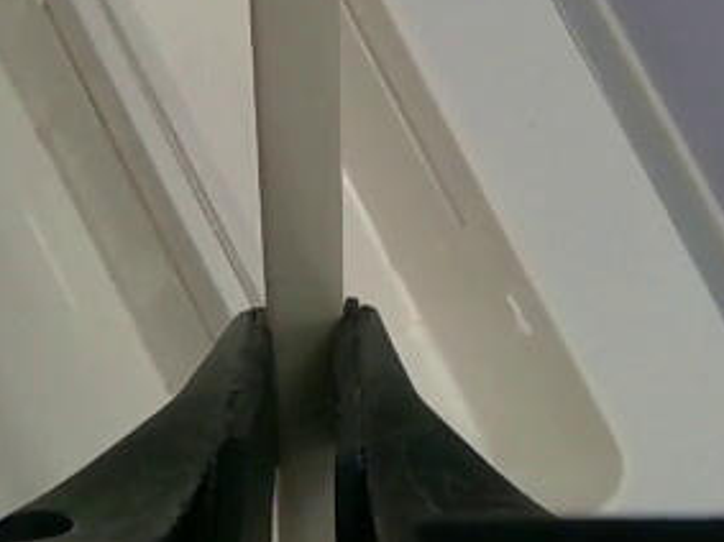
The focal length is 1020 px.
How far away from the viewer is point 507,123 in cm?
41.7

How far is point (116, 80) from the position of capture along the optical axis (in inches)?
10.25

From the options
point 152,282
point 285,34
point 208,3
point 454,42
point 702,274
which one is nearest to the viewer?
point 285,34

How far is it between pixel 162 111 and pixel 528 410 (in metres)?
0.160

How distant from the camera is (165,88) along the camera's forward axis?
10.40 inches

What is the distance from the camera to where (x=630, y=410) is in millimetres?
412

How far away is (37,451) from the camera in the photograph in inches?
11.18

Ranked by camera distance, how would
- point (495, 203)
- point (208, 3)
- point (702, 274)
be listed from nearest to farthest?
point (495, 203) < point (208, 3) < point (702, 274)

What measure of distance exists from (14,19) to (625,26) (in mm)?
312

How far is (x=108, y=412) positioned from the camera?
0.297 m

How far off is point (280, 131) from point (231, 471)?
4.6cm

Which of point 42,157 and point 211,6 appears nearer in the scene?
point 42,157

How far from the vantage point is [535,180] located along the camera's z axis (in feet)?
1.368

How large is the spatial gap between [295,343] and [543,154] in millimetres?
314

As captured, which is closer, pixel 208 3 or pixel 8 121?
pixel 8 121

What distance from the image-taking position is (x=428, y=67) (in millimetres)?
319

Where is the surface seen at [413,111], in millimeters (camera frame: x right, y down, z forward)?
(16, -52, 326)

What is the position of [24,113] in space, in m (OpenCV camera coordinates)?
(-0.103, -0.048, 0.304)

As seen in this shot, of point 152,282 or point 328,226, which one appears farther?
point 152,282

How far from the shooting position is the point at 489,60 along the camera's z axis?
42.1 cm

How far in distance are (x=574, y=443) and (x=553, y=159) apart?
13.8 centimetres

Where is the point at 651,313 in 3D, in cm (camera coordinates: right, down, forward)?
(12.2, 1.7, 43.3)

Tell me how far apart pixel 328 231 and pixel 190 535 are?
5.9cm
